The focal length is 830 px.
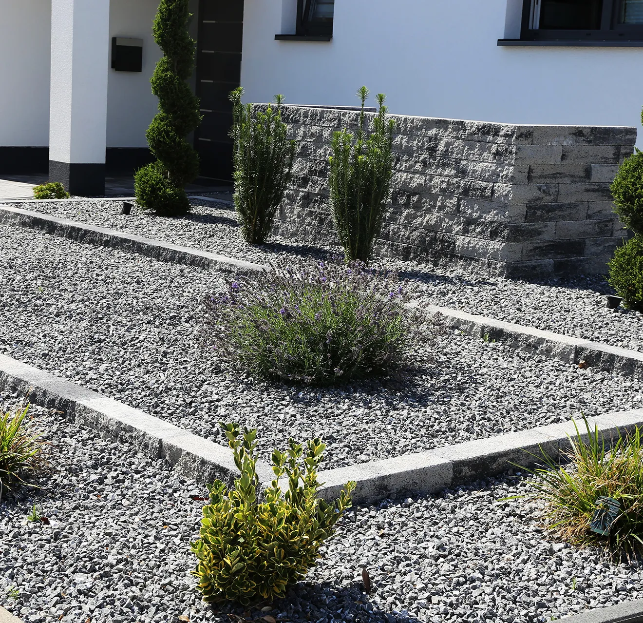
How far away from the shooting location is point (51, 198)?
10367 millimetres

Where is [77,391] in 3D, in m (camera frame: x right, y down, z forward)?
(-1.17, 0.38, 3.99)

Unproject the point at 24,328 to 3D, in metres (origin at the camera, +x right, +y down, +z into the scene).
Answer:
(-1.85, 0.10, 5.21)

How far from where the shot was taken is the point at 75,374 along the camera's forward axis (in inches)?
172

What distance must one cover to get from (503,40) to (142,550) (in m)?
7.62

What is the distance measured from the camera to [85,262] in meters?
7.21

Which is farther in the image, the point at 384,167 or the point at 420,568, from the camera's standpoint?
the point at 384,167

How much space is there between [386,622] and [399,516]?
2.20 feet

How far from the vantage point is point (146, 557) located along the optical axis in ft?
9.05

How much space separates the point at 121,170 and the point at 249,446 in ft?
43.0

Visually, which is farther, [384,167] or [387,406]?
[384,167]

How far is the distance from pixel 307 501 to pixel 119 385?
1940 mm

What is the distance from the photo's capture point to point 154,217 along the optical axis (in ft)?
30.3

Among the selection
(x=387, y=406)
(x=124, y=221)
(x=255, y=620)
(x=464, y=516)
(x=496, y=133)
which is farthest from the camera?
(x=124, y=221)

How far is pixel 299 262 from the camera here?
6.80m

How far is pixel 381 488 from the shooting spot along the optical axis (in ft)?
10.6

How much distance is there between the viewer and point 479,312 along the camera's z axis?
5.87 metres

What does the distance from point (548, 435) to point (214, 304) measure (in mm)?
2084

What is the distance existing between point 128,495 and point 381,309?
6.26ft

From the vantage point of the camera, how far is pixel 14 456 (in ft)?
10.7

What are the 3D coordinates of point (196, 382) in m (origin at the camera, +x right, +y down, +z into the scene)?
(-0.65, 0.37, 4.34)

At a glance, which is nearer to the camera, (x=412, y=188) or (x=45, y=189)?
(x=412, y=188)

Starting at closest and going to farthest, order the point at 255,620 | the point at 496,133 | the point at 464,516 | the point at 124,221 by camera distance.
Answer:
the point at 255,620 < the point at 464,516 < the point at 496,133 < the point at 124,221
